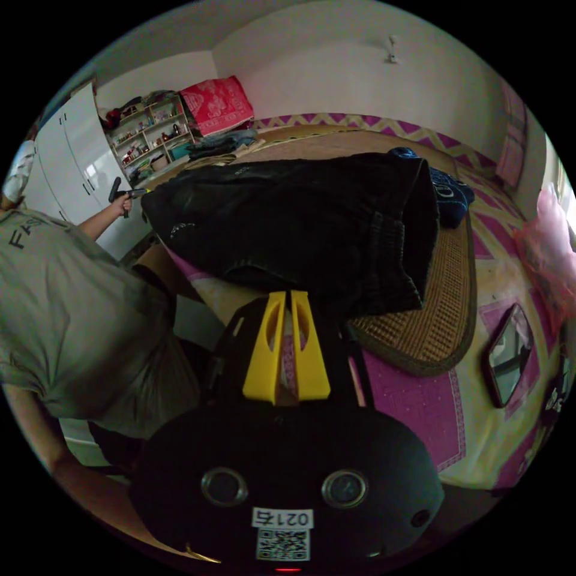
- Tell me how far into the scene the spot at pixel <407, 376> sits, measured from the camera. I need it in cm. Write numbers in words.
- seventeen centimetres
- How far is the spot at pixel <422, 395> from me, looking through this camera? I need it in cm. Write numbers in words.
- fifteen centimetres
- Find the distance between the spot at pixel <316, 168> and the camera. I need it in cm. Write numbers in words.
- forty-seven centimetres
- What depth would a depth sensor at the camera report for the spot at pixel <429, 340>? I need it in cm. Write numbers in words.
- eighteen centimetres
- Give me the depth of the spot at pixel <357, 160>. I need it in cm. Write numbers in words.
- forty-three centimetres
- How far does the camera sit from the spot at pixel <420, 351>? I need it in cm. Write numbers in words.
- eighteen centimetres
